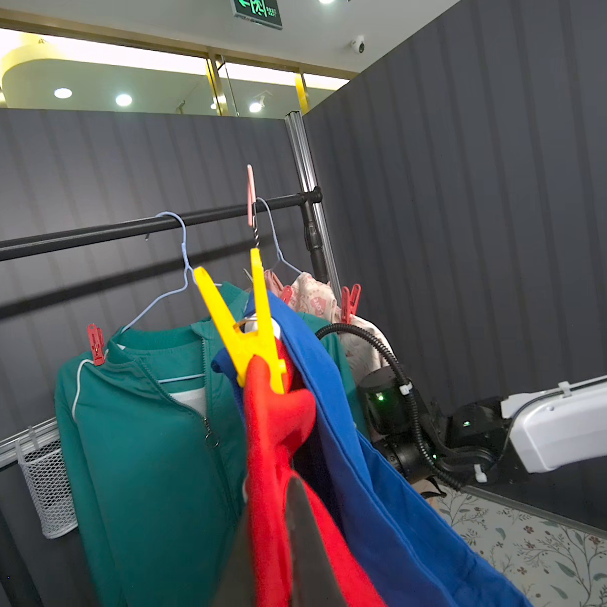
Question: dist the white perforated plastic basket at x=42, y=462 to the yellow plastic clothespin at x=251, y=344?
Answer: Roughly 0.481 m

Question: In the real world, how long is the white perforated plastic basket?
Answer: Roughly 0.132 m

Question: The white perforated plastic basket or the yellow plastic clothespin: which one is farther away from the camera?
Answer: The white perforated plastic basket

